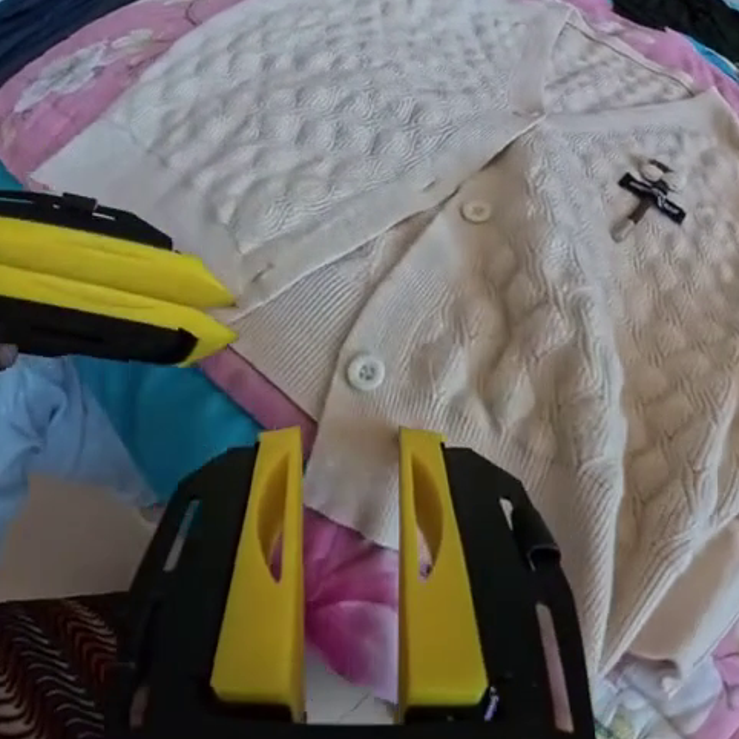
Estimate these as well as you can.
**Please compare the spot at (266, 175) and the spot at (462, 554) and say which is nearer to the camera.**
The spot at (462, 554).

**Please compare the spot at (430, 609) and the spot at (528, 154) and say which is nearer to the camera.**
The spot at (430, 609).

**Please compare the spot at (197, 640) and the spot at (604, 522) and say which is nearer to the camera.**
The spot at (197, 640).

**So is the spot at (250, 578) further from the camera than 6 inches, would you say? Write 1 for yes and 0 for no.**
0

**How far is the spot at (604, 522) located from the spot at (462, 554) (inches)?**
4.7 inches.

